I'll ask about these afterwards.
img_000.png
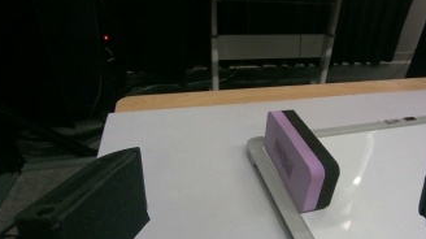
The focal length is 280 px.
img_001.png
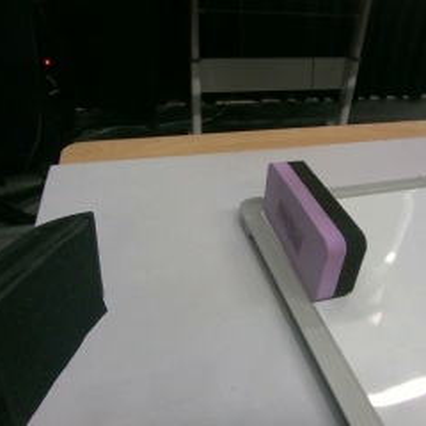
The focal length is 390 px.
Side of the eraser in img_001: right.
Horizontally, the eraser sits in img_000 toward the right.
